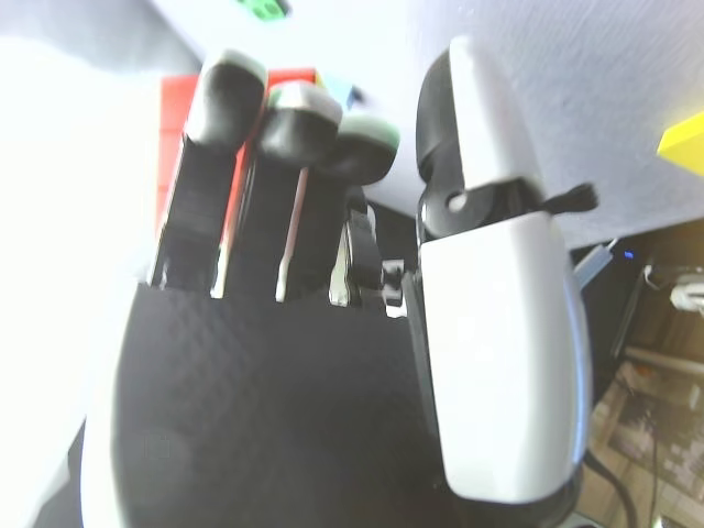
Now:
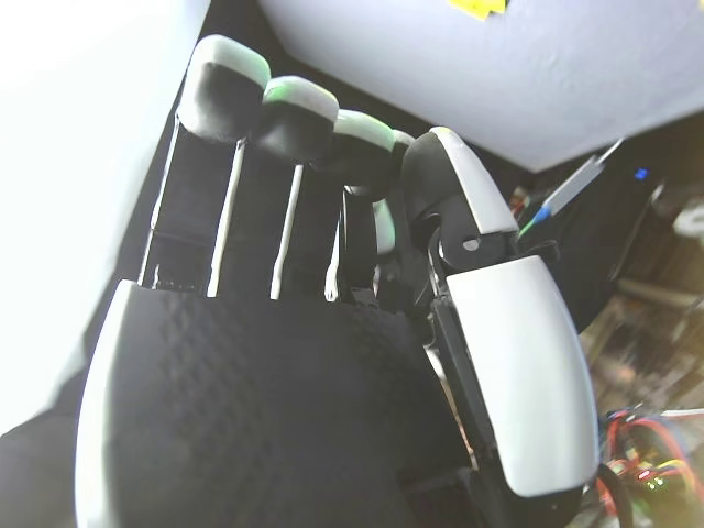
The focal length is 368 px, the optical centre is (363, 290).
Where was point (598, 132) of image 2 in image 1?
[579, 235]
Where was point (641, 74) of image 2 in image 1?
[611, 195]
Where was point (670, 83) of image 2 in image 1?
[639, 202]
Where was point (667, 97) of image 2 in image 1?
[638, 212]
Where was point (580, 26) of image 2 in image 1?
[546, 159]
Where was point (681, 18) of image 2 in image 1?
[639, 157]
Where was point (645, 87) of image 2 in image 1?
[616, 204]
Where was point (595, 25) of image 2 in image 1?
[560, 159]
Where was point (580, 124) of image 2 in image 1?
[560, 229]
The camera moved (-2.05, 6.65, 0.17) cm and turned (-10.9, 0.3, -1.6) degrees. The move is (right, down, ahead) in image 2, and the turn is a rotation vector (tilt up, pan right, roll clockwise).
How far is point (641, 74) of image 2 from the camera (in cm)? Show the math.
In image 1: (611, 195)
Lens distortion: too large to triangulate
Estimated depth: about 43.6 cm
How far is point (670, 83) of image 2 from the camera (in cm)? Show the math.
In image 1: (639, 202)
Lens distortion: too large to triangulate
Estimated depth: about 42.9 cm
